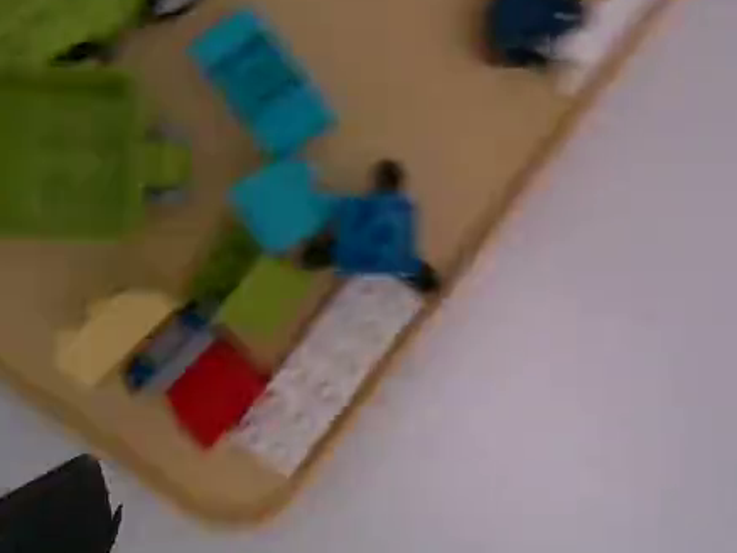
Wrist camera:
Query: Left or right: where is the red block at pixel (216, 390) relative to the jaws?
Result: left
Query: How far do I shift left or right to line up with the green wagon? No need to be exact.
Result: left by 14 cm
Query: What distance along the pointing axis separates the jaws from the red block at pixel (216, 390)? No need to be exact.
Result: roughly 15 cm
Query: If the gripper moves 26 cm in the direction it points, is it still short of the green wagon, or not? Yes or no?
Result: no
Query: Can you tell me the distance from the gripper's fingers to the yellow block at pixel (117, 332)? No need to be exact.
Result: roughly 20 cm
